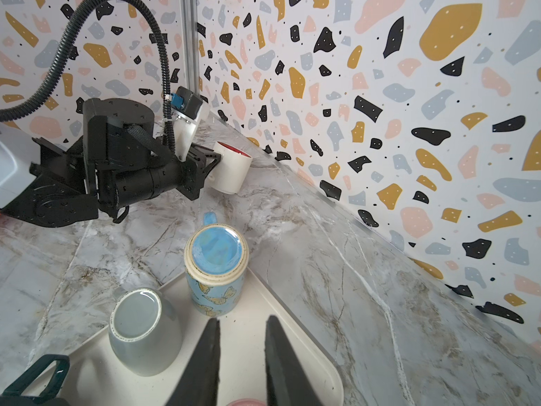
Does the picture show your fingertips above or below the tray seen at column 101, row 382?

above

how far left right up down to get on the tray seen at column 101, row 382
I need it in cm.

18.1 cm left; 23.9 cm down

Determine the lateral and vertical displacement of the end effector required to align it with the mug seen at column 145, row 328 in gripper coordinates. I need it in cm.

10.5 cm left; 14.0 cm down

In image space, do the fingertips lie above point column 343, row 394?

yes

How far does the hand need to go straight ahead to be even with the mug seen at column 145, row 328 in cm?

10.0 cm

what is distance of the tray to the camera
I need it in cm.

29.4 cm

